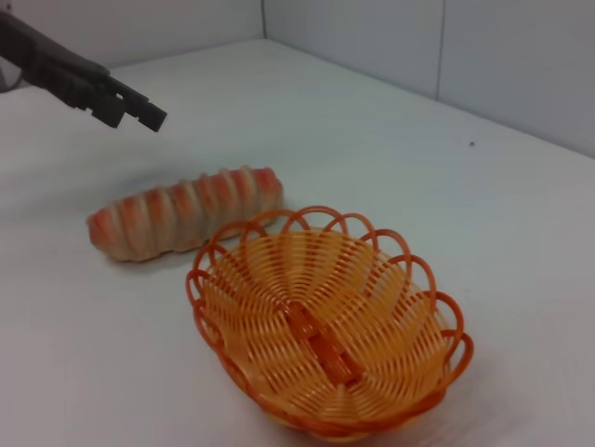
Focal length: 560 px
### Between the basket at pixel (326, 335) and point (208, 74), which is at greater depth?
point (208, 74)

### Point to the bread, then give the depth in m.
(181, 215), 0.405 metres

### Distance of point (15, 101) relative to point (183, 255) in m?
0.495

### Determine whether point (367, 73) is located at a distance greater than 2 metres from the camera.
nope

